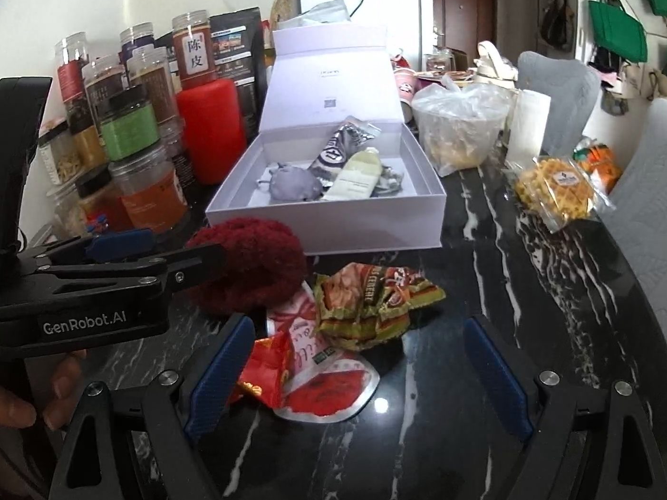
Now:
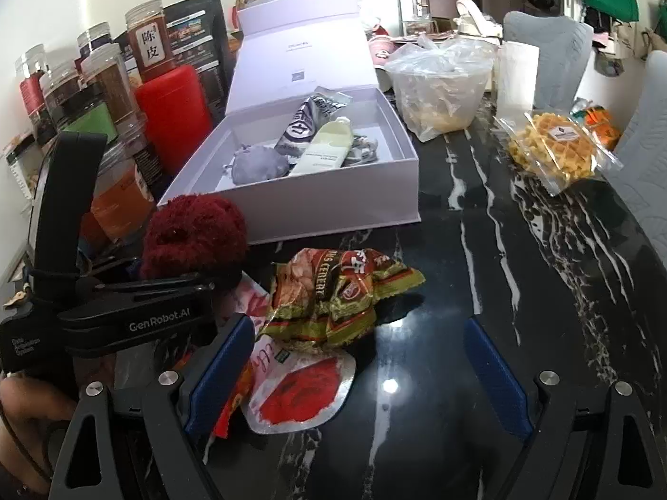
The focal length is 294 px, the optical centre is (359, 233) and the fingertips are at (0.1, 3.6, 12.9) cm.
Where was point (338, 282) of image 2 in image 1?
[383, 291]
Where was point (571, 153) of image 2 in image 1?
[571, 196]
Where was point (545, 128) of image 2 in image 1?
[549, 172]
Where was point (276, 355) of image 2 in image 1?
[317, 353]
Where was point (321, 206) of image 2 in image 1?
[354, 229]
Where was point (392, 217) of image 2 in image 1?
[416, 242]
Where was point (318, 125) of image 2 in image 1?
[349, 153]
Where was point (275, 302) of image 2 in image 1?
[328, 305]
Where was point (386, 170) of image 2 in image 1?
[414, 202]
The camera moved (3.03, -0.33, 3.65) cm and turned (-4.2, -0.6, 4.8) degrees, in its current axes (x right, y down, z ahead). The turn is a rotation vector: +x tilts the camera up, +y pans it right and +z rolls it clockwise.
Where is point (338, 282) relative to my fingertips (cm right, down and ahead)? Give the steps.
In image 1: (383, 291)
Lens distortion: small
Corrected for the turn = (383, 291) rotated by (4.2, 0.6, -4.8) degrees = (390, 267)
Parallax in x = 390 − 338 = 52 px
Pixels from centre = 390 − 359 = 31 px
Depth = (focal length × move right − pixels from centre × move ahead) / parallax = (294 × 3.03 − 31 × 3.65) / 52 = (890.82 − 113.15) / 52 = 777.67 / 52 = 15.0 cm
Right of the camera = (x − centre x) × depth / focal length = (338 − 359) × 15.0 / 294 = -1.1 cm
Down from the camera = (y − centre y) × depth / focal length = (282 − 233) × 15.0 / 294 = 2.5 cm
From the fingertips = (right, down, depth) − fingertips = (-1.1, 2.5, 15.0) − (0.1, 3.6, 12.9) = (-1.2, -1.1, 2.1) cm
Would closing now pinch that exact spot? no
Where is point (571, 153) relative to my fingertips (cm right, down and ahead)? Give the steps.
In image 1: (571, 196)
Lens distortion: too large to triangulate
Estimated depth ≈ 21.7 cm
Right of the camera ≈ 20.2 cm
Down from the camera ≈ -7.6 cm
From the fingertips = (right, down, depth) − fingertips = (20.2, -7.6, 21.7) − (0.1, 3.6, 12.9) = (20.1, -11.2, 8.8) cm
Would closing now pinch that exact spot? no
